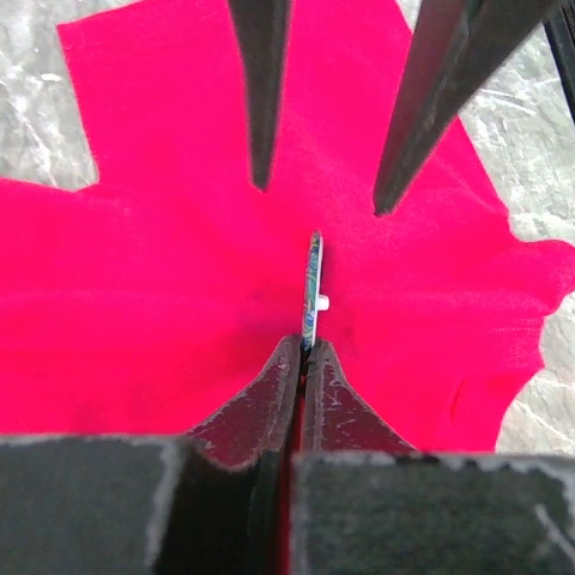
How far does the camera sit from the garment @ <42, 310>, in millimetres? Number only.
197

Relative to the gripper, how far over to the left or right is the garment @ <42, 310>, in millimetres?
105 to the left

